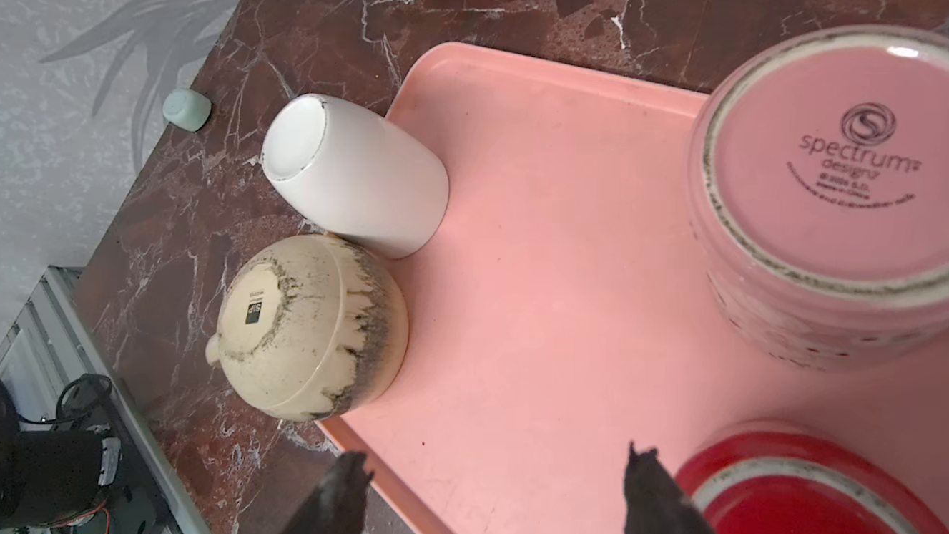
Assuming they are the same real size, which would fill more of this camera's frame, the patterned pink mug or the white cup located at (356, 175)?
=> The patterned pink mug.
If the robot exchanged the positions of the patterned pink mug and the white cup, would the patterned pink mug appear on the left or right of the white cup?
=> Left.
If the only one of the patterned pink mug and the white cup left unmoved is the one nearest the lens, is the white cup left unmoved?
=> No.
In this photo, which edge of the white cup faces toward the patterned pink mug: left or right?
=> Right.
